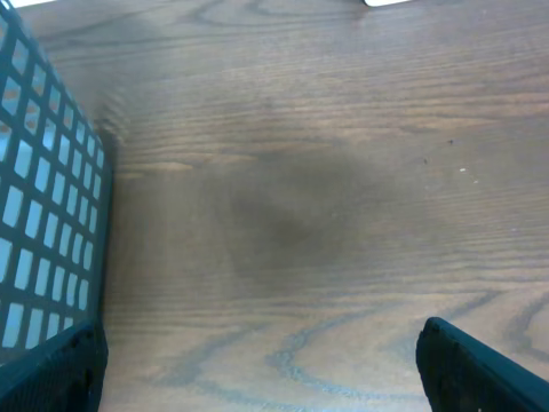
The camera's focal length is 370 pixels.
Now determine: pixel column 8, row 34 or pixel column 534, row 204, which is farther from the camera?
pixel column 534, row 204
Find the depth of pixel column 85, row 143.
35.7 cm
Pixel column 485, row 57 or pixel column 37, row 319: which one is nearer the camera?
pixel column 37, row 319
